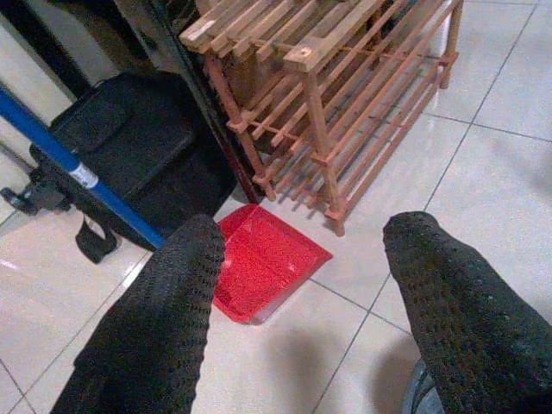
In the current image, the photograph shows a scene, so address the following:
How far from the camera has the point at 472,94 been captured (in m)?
0.863

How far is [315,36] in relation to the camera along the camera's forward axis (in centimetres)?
44.9

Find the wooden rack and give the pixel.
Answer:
[337, 103]

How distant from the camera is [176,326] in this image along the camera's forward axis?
0.225ft

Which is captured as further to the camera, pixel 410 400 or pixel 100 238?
pixel 100 238

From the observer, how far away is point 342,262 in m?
0.719

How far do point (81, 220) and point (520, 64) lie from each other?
1.210m

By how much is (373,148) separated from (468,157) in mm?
212

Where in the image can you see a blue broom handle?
(72, 168)

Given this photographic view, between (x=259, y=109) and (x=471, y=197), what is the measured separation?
1.545 ft

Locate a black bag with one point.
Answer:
(129, 147)

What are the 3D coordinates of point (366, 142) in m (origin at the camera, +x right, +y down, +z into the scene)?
(0.208, -0.156, 0.835)

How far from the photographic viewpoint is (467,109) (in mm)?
843

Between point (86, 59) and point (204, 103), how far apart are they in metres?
0.551

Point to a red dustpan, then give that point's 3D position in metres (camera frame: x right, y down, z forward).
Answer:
[260,262], at (-0.040, 0.115, 0.744)

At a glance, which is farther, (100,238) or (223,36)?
(100,238)

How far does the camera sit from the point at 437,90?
0.896 meters

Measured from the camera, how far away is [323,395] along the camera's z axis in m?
0.598

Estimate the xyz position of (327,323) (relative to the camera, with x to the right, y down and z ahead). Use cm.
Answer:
(9.1, 21.7, 65.8)

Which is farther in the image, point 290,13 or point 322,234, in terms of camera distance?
point 322,234

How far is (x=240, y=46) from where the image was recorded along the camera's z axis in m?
0.489
